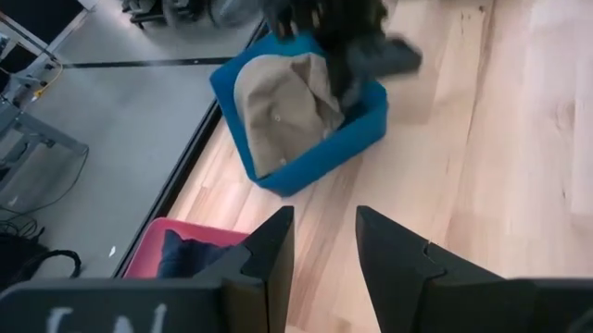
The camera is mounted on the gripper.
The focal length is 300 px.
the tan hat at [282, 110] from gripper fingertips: 303 mm
